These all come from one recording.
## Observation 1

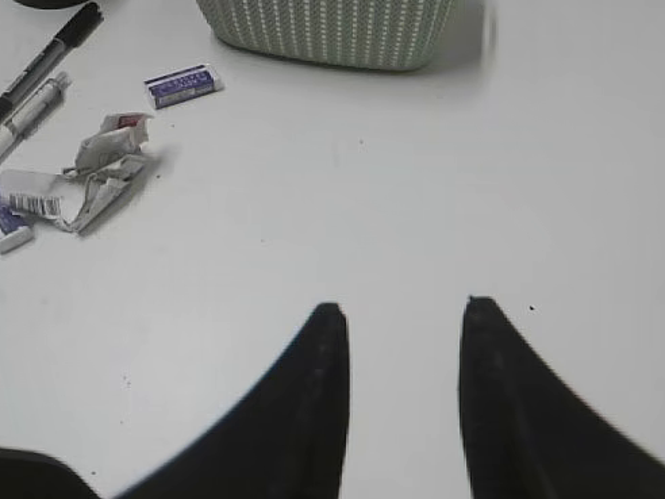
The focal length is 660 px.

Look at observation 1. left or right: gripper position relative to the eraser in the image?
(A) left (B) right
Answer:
(B)
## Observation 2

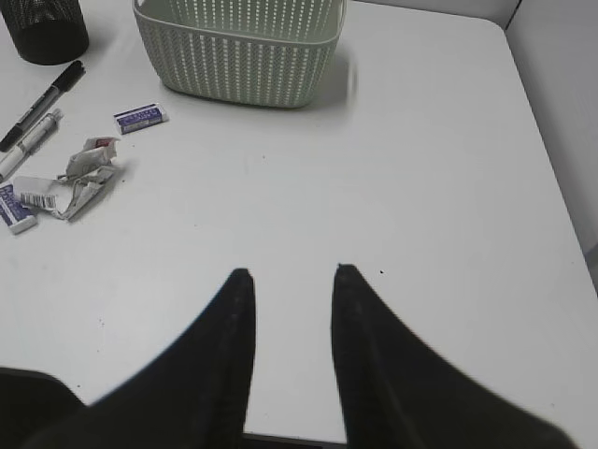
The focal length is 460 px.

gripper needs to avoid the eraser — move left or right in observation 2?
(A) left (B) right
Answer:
(B)
